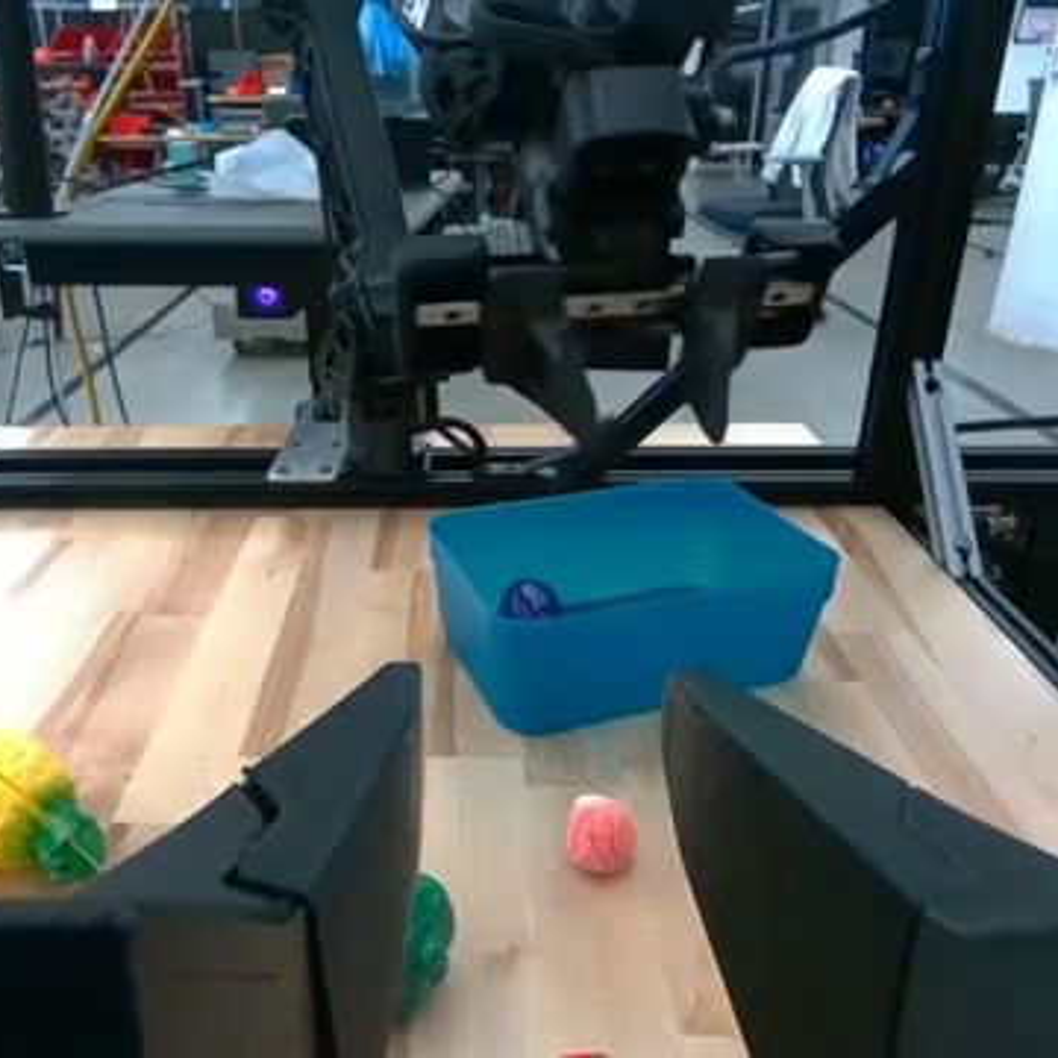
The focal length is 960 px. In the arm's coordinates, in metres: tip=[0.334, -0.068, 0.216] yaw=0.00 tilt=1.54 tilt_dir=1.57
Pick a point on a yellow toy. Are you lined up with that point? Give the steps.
Yellow toy: pixel (10, 789)
Where the gripper would land, going straight down: below the picture
Gap right in the picture ≈ -0.204 m
Gap up in the picture ≈ 0.252 m
Picture right, in the arm's axes = (cos(yaw), sin(yaw)) = (cos(0.00), sin(0.00)) = (1.000, 0.000)
Picture up, in the arm's axes = (-sin(yaw), cos(yaw)) = (0.000, 1.000)
Move = gap right · picture right + gap up · picture up = -0.204 · (1.000, 0.000) + 0.252 · (0.000, 1.000) = (-0.204, 0.252) m
Target = tip + move = (0.334, -0.068) + (-0.204, 0.252) = (0.130, 0.184) m
Length of the move = √((-0.204)² + 0.252²) = 0.324 m
Lined up (within 0.02 m)? 0.324 ≥ 0.02, so no
